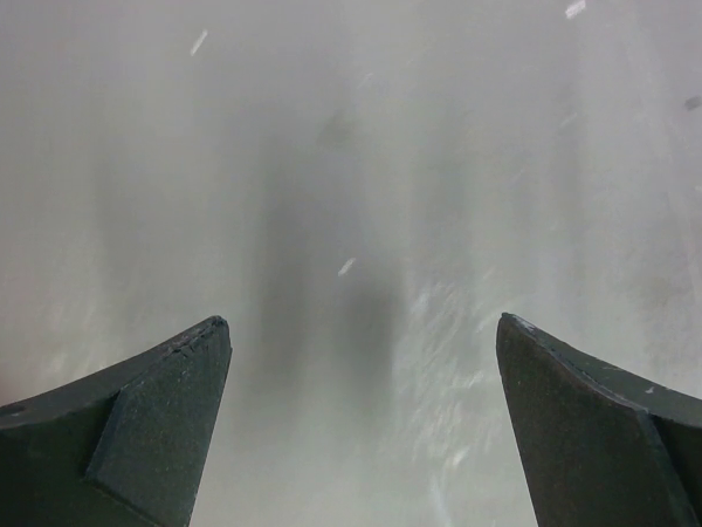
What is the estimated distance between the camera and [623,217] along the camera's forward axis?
213mm

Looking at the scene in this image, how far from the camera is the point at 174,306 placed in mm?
180

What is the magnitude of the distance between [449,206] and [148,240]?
125 millimetres

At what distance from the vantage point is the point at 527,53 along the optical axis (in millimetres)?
206

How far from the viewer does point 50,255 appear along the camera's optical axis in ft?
0.567

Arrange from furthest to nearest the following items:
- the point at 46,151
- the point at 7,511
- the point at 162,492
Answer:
1. the point at 46,151
2. the point at 162,492
3. the point at 7,511

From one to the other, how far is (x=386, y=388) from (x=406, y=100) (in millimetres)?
123

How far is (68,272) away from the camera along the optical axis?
0.174 metres

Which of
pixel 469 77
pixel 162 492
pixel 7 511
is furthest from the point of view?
pixel 469 77

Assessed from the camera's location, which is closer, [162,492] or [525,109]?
[162,492]

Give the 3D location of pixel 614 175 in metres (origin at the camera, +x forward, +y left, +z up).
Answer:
(0.213, -0.125, 0.042)

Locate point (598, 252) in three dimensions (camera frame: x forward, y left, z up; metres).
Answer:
(0.211, -0.116, 0.005)

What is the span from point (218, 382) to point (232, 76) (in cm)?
12.1

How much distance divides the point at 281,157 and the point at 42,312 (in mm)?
108

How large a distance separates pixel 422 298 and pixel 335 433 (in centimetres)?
6.8

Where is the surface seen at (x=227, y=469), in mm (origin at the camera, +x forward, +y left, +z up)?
(182, 49, -82)

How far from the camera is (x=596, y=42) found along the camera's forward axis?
212 millimetres

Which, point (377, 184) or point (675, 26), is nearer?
point (377, 184)

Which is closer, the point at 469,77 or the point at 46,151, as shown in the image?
the point at 46,151

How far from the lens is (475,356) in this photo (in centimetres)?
20.0

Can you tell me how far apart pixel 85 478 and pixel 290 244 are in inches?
4.84

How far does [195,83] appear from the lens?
0.599 feet

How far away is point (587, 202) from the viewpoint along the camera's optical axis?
0.689 ft
